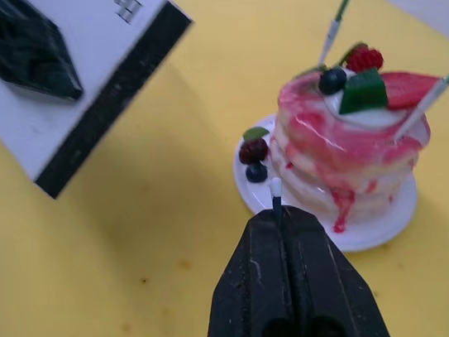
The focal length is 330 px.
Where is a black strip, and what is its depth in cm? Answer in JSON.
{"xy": [112, 111], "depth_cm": 11.1}
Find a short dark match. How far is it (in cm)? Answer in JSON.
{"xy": [275, 191], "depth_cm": 10.9}
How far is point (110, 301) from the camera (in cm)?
16.6
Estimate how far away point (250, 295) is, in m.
0.061
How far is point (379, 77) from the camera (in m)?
0.145
